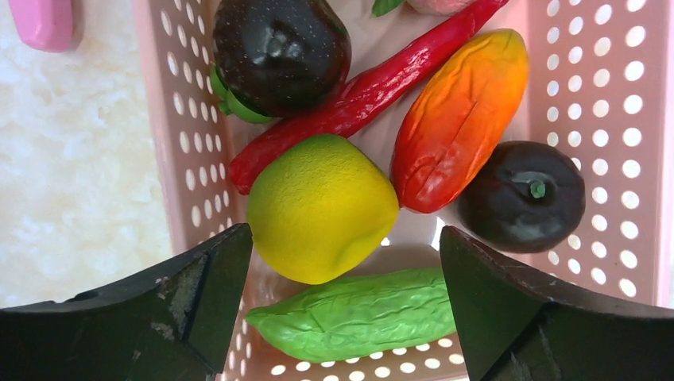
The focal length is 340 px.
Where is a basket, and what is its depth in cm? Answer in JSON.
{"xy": [598, 99], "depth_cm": 17.2}
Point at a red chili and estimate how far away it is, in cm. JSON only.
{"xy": [377, 86], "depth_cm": 18.0}
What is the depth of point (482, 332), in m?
0.101
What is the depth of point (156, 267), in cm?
9.7
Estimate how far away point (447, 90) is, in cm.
16.5
